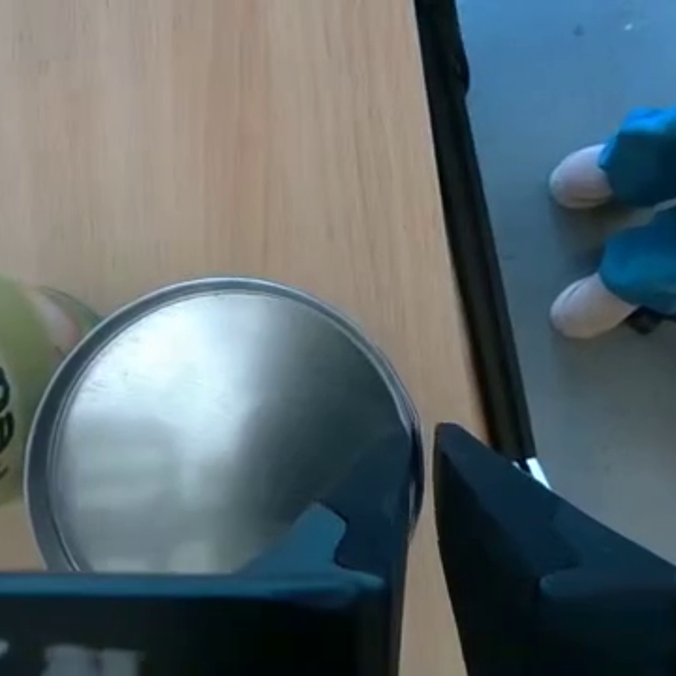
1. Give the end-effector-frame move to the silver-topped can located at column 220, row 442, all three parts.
1.3 inches left / 0.2 inches up / 0.2 inches back
